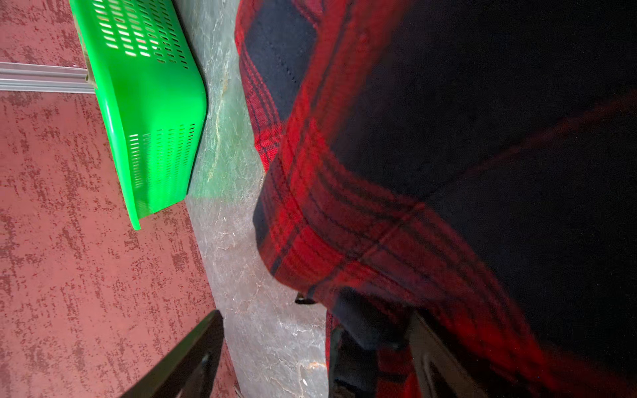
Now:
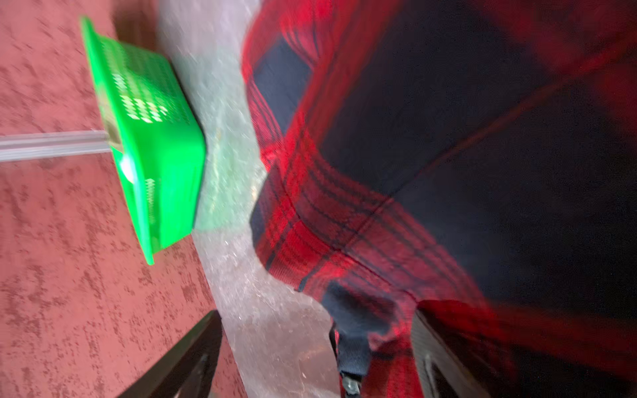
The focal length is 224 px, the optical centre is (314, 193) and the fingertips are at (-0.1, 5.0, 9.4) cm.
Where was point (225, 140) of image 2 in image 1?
[233, 95]
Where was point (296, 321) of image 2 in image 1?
[304, 327]
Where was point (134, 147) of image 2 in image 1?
[110, 84]
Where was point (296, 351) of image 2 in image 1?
[298, 356]
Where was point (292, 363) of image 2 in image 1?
[292, 365]
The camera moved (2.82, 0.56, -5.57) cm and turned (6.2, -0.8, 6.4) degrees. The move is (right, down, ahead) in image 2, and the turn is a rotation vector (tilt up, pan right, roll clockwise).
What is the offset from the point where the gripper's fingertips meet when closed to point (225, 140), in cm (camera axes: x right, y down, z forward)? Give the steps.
Same point in image 1: (233, 95)
Lens distortion: small
With the camera's turn undone = (233, 95) rotated by (-6.2, 0.8, -6.4) degrees = (231, 132)
Shift in y = 132 − 140 = -8 px, too small to triangulate
Estimated depth ≈ 28.4 cm
Right of the camera ≈ -11.3 cm
Down from the camera ≈ -6.2 cm
Offset = (right, down, depth) − fingertips = (-11.3, -6.2, 28.4) − (-0.1, 5.0, 9.4) = (-11.2, -11.2, 19.0) cm
If I closed now, would that point be between the fingertips? no
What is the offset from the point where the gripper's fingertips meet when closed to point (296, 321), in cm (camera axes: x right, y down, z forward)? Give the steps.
Same point in image 1: (304, 327)
Lens distortion: small
With the camera's turn undone = (304, 327) rotated by (-6.2, 0.8, -6.4) degrees = (324, 362)
Shift in y = 362 − 321 = 41 px
Pixels from centre = 362 − 193 = 169 px
Depth = (focal length × move down − pixels from centre × move ahead) ÷ shift = (224 × 0.56 − 169 × (-5.57)) ÷ 41 = (125.44 − (-941.33)) ÷ 41 = 1066.77 ÷ 41 = 26.0 cm
Right of the camera ≈ -2.1 cm
Down from the camera ≈ 13.9 cm
Offset = (right, down, depth) − fingertips = (-2.1, 13.9, 26.0) − (-0.1, 5.0, 9.4) = (-2.0, 8.9, 16.6) cm
If I closed now, would that point be between the fingertips? no
